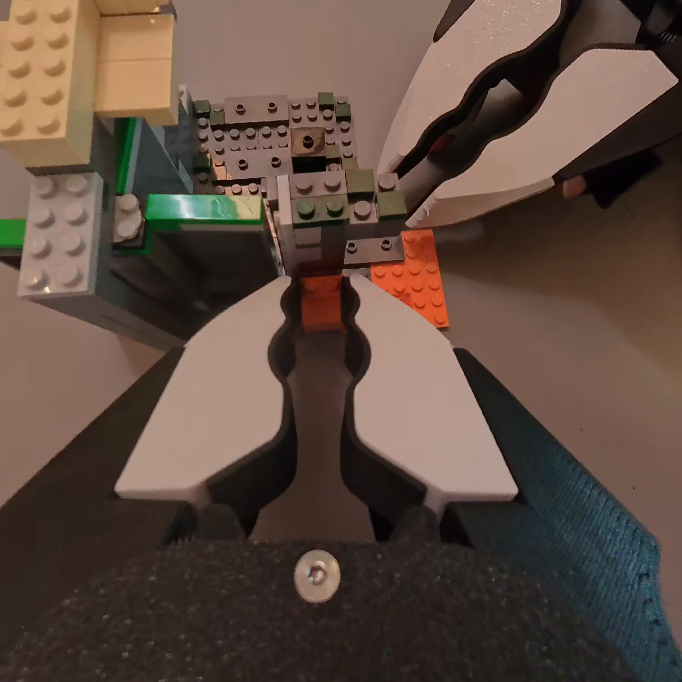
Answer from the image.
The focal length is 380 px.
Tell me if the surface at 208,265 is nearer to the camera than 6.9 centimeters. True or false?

False.

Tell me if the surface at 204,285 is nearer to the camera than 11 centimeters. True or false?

False.

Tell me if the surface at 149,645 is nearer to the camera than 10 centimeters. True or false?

True.

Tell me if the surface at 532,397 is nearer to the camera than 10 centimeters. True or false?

False.

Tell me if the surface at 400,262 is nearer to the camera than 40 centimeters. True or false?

True.

